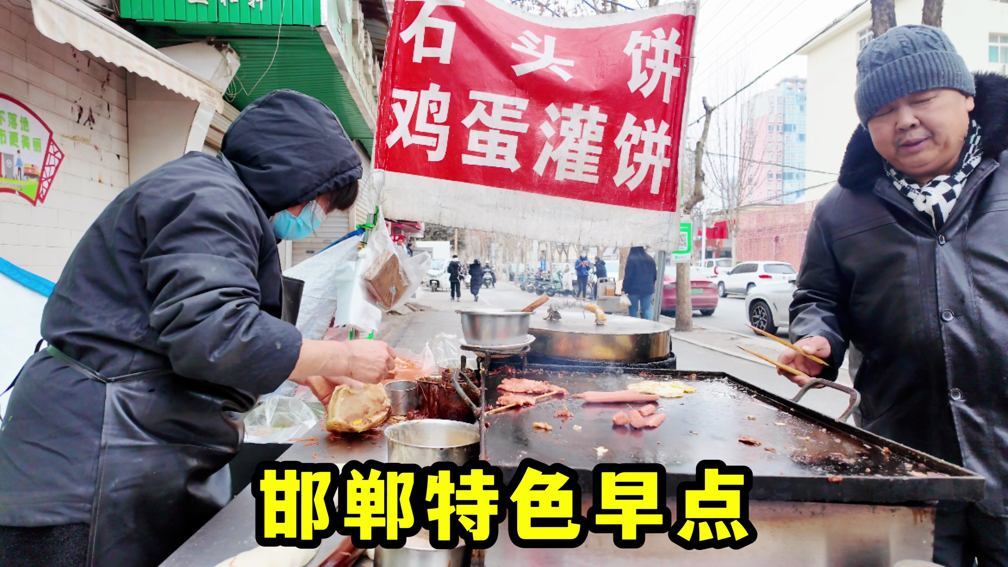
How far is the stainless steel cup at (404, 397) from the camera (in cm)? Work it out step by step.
Edge pixels: (385, 390), (419, 390)
Physical size ~ 17.4 cm
Apparent size = 419 - 385 = 34 px
Focal length ~ 500 px
Depth = focal length * physical size / apparent size = 500 * 17.4 / 34 = 255.9 cm
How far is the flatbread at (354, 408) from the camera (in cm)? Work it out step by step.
Edge pixels: (326, 407), (390, 406)
Physical size ~ 28.8 cm
Apparent size = sqrt((390 - 326)**2 + (407 - 406)**2) = 64 px
Depth = focal length * physical size / apparent size = 500 * 28.8 / 64 = 225.0 cm
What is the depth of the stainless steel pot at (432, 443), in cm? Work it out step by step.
Edge pixels: (387, 443), (480, 440)
Physical size ~ 31.6 cm
Apparent size = sqrt((480 - 387)**2 + (443 - 440)**2) = 93 px
Depth = focal length * physical size / apparent size = 500 * 31.6 / 93 = 169.9 cm
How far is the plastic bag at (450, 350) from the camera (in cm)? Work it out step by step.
Edge pixels: (433, 355), (476, 355)
Physical size ~ 33.7 cm
Apparent size = 476 - 433 = 43 px
Depth = focal length * physical size / apparent size = 500 * 33.7 / 43 = 391.9 cm
